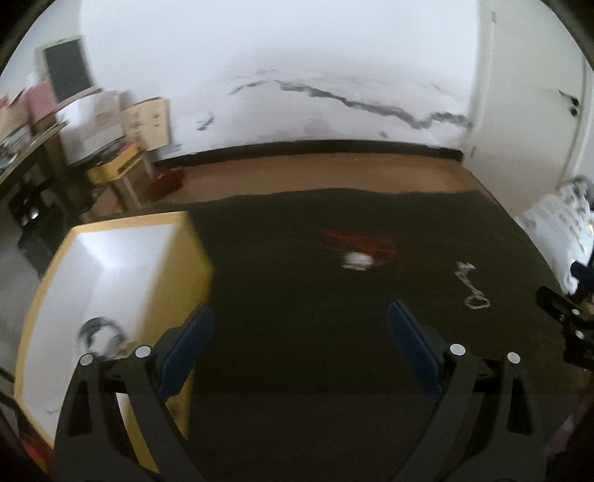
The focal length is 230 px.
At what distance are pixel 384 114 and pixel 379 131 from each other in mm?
134

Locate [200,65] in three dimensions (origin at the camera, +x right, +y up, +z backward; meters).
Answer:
(-0.602, 1.089, -1.004)

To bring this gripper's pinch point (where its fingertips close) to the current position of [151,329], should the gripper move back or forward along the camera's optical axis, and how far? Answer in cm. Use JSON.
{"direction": "forward", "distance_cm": 2.3}

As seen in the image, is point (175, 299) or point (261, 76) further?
point (261, 76)

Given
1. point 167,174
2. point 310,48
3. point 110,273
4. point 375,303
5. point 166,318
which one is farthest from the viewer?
point 167,174

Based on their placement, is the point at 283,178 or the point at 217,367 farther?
the point at 283,178

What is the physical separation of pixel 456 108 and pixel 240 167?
1.703 meters

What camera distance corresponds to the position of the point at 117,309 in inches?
10.14

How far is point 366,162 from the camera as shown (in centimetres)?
143.5

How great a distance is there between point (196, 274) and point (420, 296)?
11.52 inches

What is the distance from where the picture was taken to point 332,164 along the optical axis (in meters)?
1.422

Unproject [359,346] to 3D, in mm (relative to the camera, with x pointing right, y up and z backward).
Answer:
(70, -120, -232)

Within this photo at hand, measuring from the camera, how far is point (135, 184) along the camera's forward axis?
1115 millimetres

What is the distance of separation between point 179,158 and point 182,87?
0.547 metres

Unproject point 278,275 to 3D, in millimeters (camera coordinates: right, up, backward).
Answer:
(-26, -48, -304)

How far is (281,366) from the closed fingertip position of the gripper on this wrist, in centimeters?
13.7

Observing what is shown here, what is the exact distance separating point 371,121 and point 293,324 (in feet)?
5.007

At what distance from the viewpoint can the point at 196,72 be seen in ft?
3.387

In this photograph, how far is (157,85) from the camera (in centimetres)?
103.3

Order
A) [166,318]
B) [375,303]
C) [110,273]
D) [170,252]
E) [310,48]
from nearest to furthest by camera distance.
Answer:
[166,318] → [170,252] → [375,303] → [110,273] → [310,48]

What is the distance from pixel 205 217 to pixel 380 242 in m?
0.309

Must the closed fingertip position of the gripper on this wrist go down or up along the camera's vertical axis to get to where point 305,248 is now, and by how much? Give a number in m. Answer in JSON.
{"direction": "up", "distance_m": 0.023}

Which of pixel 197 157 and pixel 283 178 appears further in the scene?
pixel 197 157

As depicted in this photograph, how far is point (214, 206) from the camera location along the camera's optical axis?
0.418 meters

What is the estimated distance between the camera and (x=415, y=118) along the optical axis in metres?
1.321

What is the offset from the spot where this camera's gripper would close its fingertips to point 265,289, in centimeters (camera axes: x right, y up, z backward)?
(-4.1, -2.8, -15.9)

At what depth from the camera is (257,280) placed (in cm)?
29.9
